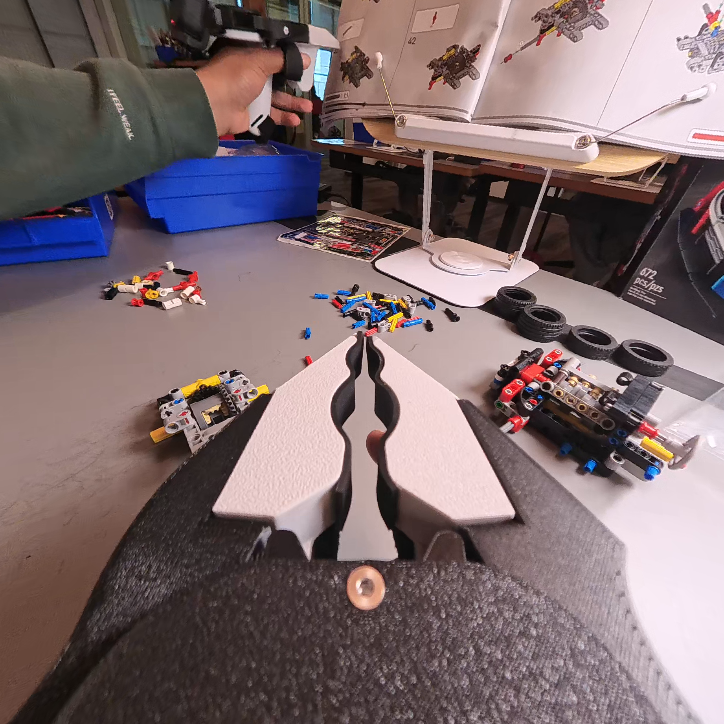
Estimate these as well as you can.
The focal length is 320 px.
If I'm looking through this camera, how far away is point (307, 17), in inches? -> 182.3 in or so.
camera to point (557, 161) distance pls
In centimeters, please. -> 31.5 cm or so.
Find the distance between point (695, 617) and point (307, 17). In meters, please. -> approx 6.849 m
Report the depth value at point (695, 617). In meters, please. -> I'd say 0.145 m.
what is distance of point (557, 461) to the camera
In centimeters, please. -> It's 21.0 cm away.
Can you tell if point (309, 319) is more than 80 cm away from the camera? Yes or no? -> No.
